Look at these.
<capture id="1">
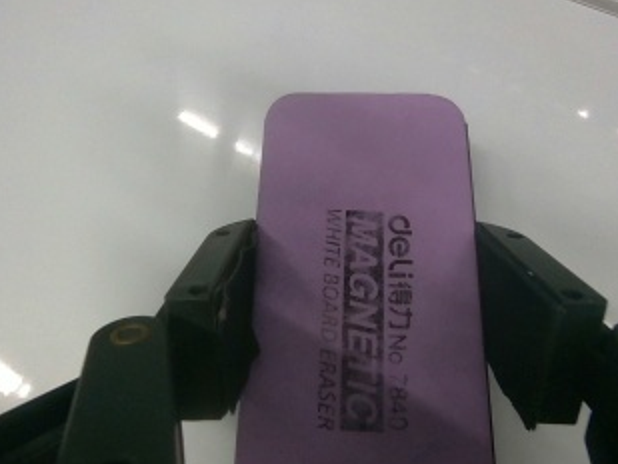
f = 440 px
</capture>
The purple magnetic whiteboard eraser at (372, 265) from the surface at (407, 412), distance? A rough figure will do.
Measured in 3D, the distance from the purple magnetic whiteboard eraser at (372, 265) to the surface at (407, 412) is 28 millimetres.
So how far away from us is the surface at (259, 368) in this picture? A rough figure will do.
From the viewpoint of this photo, the surface at (259, 368) is 83 millimetres away.
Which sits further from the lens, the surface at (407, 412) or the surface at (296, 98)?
Between the surface at (296, 98) and the surface at (407, 412), the more distant from the lens is the surface at (296, 98).
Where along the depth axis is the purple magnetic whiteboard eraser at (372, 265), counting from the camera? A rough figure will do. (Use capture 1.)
The camera's distance to the purple magnetic whiteboard eraser at (372, 265) comes out to 87 millimetres.
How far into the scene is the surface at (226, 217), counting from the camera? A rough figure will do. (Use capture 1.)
Looking through the camera, the surface at (226, 217) is about 131 millimetres away.
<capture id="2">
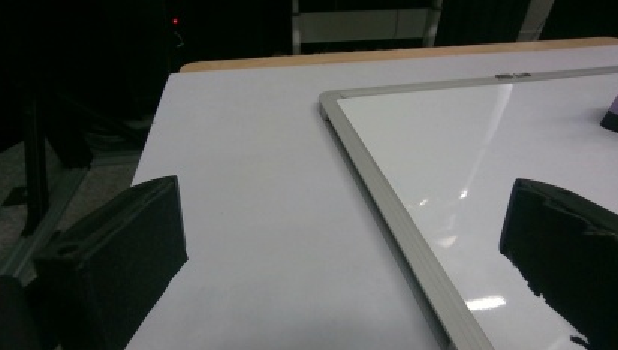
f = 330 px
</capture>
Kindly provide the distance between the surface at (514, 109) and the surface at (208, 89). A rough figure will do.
The distance of the surface at (514, 109) from the surface at (208, 89) is about 329 millimetres.
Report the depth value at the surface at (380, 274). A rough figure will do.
The z-distance from the camera to the surface at (380, 274) is 184 millimetres.
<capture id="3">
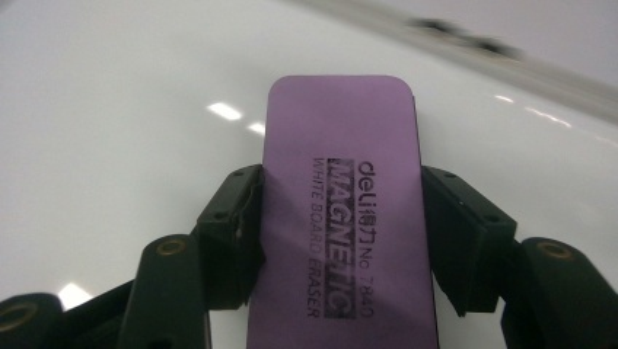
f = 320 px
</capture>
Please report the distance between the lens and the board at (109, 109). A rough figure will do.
The estimated depth of the board at (109, 109) from the camera is 144 millimetres.
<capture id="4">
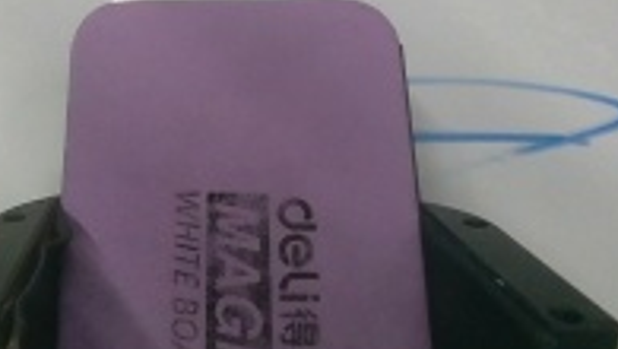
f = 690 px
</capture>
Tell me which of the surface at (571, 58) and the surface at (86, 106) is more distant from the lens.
Checking the surface at (571, 58) against the surface at (86, 106), the farther from the camera turns out to be the surface at (571, 58).
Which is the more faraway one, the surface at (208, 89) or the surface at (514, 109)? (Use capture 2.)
Given the surface at (208, 89) and the surface at (514, 109), the farther one from the lens is the surface at (208, 89).
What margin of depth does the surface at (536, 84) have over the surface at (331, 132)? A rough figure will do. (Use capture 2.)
From the viewpoint, the surface at (536, 84) is farther than the surface at (331, 132) by approximately 59 millimetres.
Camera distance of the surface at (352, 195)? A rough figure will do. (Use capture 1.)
Along the camera's viewing axis, the surface at (352, 195) is 92 millimetres out.
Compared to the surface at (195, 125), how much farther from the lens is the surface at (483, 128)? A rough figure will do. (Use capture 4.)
Along the optical axis, the surface at (483, 128) is offset behind the surface at (195, 125) by 53 millimetres.
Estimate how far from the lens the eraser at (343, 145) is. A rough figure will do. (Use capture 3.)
From the lens, the eraser at (343, 145) is about 92 millimetres away.
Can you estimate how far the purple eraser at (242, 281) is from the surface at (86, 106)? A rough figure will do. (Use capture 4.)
The distance separating the surface at (86, 106) and the purple eraser at (242, 281) is roughly 31 millimetres.
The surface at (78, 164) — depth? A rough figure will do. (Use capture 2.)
Measured from the camera, the surface at (78, 164) is 1303 millimetres away.
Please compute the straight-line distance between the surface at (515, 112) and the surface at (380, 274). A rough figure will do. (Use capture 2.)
In the real scene, the surface at (515, 112) and the surface at (380, 274) are separated by 238 millimetres, point to point.
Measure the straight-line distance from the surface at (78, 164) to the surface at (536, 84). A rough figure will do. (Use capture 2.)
The surface at (536, 84) lies at a distance from the surface at (78, 164) of about 1513 millimetres.
